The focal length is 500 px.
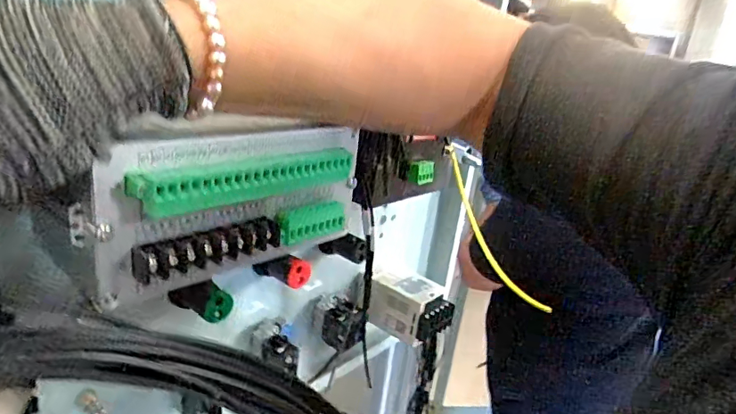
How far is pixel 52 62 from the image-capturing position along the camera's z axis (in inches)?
6.04

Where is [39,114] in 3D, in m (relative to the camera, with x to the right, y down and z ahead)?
(-0.101, -0.028, 0.153)

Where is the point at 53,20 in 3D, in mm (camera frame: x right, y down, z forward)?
(-100, -59, 158)

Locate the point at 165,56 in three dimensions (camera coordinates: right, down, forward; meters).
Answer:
(-0.070, -0.052, 0.171)

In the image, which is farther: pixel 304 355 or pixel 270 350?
pixel 304 355

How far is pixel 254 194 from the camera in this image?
226mm

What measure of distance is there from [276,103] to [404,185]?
0.564 ft

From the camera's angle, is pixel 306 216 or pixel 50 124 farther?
pixel 306 216

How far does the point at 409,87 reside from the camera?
250 mm

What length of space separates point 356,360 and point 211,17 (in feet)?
1.157

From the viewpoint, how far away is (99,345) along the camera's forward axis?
7.18 inches

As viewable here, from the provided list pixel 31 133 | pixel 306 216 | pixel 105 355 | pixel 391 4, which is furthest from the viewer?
pixel 306 216

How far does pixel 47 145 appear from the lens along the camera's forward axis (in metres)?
0.157

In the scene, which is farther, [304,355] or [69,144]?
[304,355]

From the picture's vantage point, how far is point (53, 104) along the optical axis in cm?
15.4

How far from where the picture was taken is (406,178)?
1.241ft

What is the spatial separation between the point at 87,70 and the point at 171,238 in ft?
0.262

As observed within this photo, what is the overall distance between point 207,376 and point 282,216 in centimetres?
8.9

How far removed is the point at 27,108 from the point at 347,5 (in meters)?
0.131

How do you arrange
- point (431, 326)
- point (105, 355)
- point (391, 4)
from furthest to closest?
point (431, 326), point (391, 4), point (105, 355)

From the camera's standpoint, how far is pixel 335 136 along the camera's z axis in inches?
10.75

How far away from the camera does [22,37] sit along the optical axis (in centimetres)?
15.1
